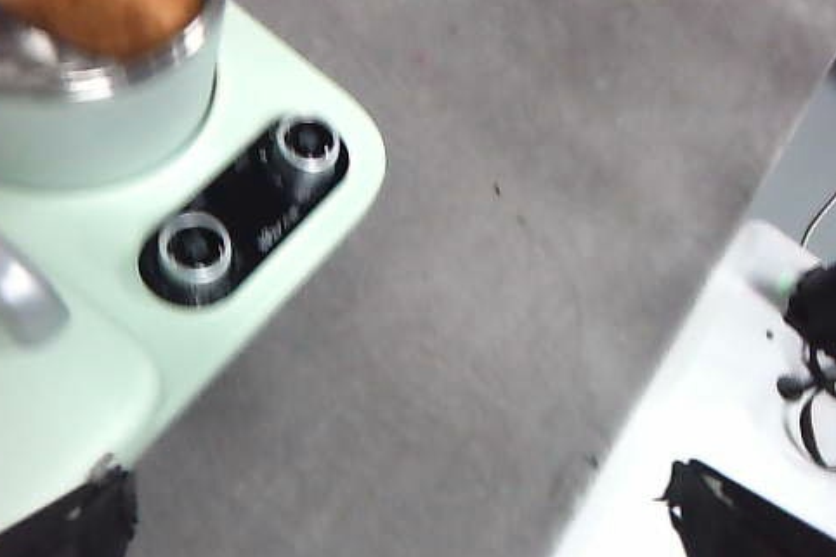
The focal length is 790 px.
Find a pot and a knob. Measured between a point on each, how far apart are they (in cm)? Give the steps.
Pot: pixel (23, 108), depth ≈ 30.7 cm
Knob: pixel (306, 151), depth ≈ 40.4 cm
Difference across the image ≈ 9.7 cm
Depth difference = 40.4 - 30.7 = 9.7 cm
Distance = sqrt(difference across the image^2 + depth difference^2) = sqrt(9.7^2 + 9.7^2) = 13.7 cm
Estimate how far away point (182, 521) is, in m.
0.395
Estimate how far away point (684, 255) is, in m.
0.536
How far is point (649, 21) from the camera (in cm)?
60.7
